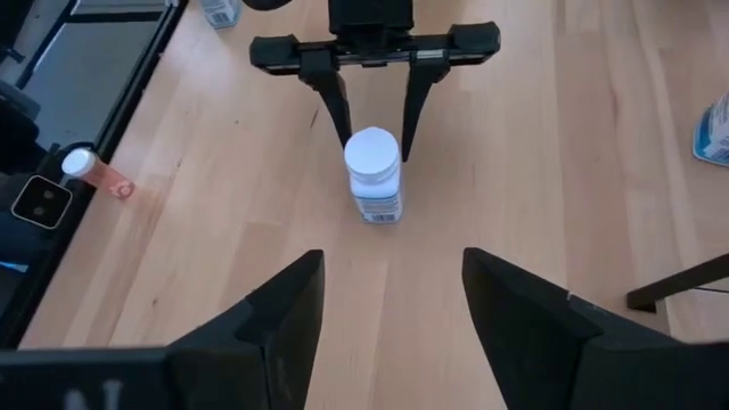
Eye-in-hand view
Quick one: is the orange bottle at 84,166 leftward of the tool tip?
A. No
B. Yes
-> B.
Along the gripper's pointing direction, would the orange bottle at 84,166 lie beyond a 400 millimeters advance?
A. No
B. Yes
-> A.
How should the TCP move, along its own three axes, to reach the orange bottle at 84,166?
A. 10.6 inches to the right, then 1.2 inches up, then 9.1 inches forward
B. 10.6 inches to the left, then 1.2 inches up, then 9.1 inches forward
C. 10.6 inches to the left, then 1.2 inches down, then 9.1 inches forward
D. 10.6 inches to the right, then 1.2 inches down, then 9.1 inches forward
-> C.
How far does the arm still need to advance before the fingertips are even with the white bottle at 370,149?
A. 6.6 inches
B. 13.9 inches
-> A.
